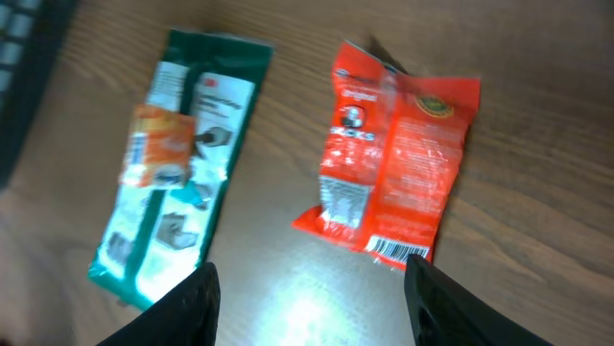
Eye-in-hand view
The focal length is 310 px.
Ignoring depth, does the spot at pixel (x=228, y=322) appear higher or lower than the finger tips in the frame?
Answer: Lower.
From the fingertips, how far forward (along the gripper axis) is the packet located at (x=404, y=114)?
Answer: 14.4 centimetres.
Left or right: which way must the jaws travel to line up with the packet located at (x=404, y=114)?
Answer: Right.
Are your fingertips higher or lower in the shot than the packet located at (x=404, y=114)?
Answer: Lower.
